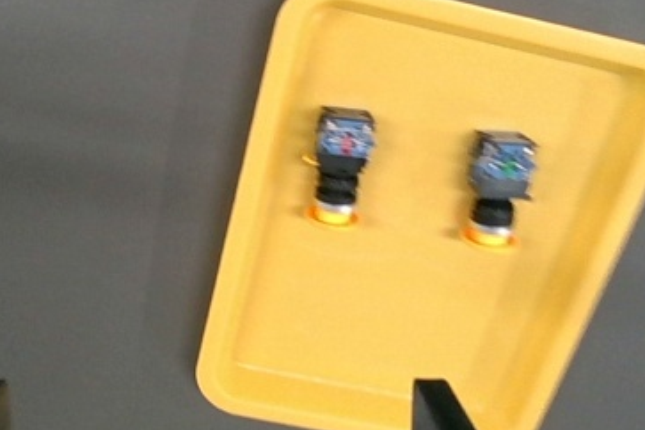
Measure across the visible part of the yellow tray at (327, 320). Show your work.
Real span ≈ 26.6 cm
Edge pixels: (238, 182), (610, 269)
Span in pixels = √((610 − 238)² + (269 − 182)²) = 382 px
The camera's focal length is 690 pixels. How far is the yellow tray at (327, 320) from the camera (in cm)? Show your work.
Distance = focal length × real span / span in pixels = 690 × 26.6 / 382 = 48.0 cm
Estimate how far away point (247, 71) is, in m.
0.462
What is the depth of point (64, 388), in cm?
55.5
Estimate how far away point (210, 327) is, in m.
0.502
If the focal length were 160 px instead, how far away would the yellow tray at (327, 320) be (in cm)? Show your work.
Distance = focal length × real span / span in pixels = 160 × 26.6 / 382 = 11.1 cm
